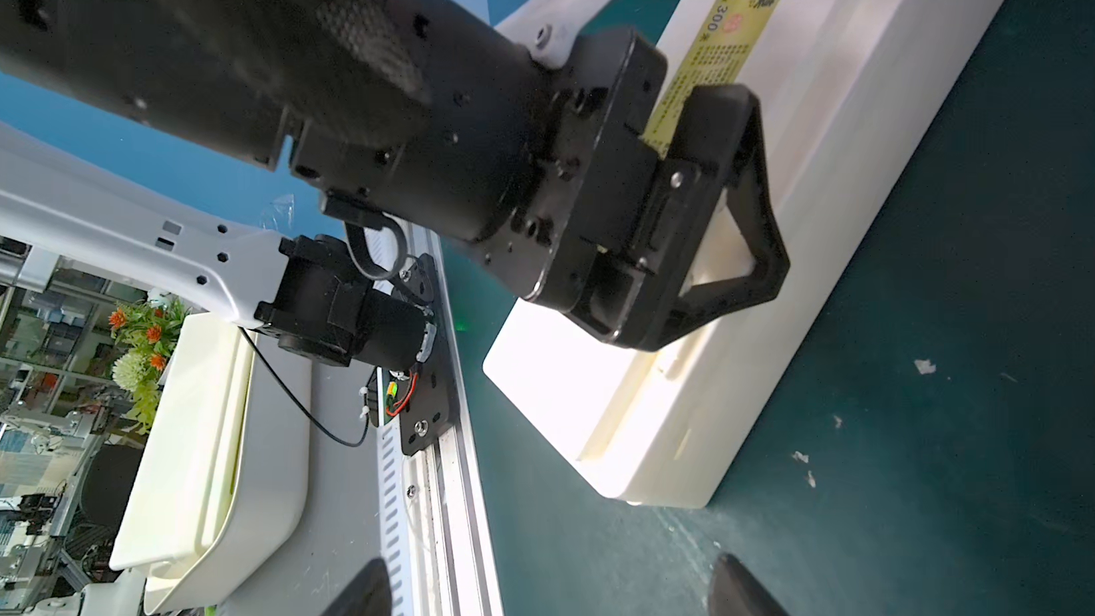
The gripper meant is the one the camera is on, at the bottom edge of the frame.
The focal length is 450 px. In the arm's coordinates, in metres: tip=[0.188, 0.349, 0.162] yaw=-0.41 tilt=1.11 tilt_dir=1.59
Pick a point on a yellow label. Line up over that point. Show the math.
Yellow label: pixel (741, 11)
Where the gripper would land: (760, 598)
Error right in the picture ≈ 0.066 m, ignoring height (the point only appears left of the landing spot because of the viewpoint)
Error up in the picture ≈ 0.202 m
Picture right, in the arm's axes = (cos(yaw), sin(yaw)) = (cos(-0.41), sin(-0.41)) = (0.917, -0.399)
Picture up, in the arm's axes = (-sin(yaw), cos(yaw)) = (0.399, 0.917)
Move = error right · picture right + error up · picture up = 0.066 · (0.917, -0.399) + 0.202 · (0.399, 0.917) = (0.141, 0.159) m
Target = tip + move = (0.188, 0.349) + (0.141, 0.159) = (0.329, 0.508) m
Length of the move = √(0.141² + 0.159²) = 0.213 m
Lined up before the move (within 0.02 m)? 0.213 ≥ 0.02, so no
